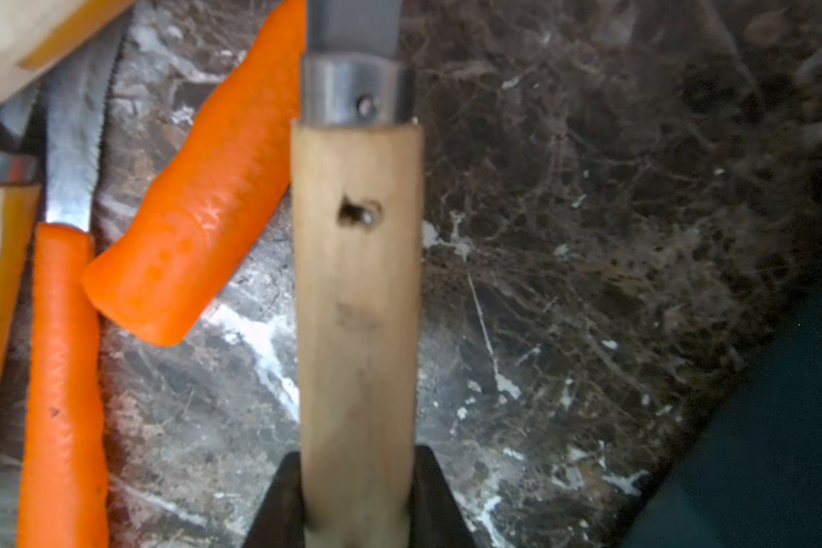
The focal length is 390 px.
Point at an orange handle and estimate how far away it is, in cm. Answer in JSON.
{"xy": [157, 278], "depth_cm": 10.3}
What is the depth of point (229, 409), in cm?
13.6
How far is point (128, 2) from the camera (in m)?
0.088
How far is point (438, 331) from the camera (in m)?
0.124
